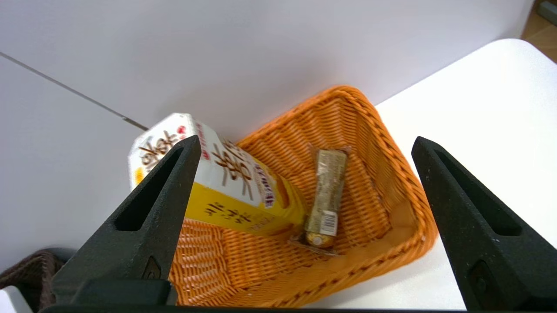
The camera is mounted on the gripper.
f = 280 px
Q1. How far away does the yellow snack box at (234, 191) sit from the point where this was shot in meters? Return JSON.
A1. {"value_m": 0.212}

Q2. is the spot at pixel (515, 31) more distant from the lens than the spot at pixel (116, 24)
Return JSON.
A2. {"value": true}

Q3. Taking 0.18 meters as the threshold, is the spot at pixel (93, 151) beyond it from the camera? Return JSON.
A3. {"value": true}

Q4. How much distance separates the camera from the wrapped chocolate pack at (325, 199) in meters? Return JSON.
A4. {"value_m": 0.313}

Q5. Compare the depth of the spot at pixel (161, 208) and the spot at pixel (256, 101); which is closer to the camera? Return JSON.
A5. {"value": "spot at pixel (161, 208)"}

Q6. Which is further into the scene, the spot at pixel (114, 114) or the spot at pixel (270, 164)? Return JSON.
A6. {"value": "spot at pixel (270, 164)"}

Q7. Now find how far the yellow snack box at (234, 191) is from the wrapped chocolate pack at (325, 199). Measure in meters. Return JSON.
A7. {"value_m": 0.133}

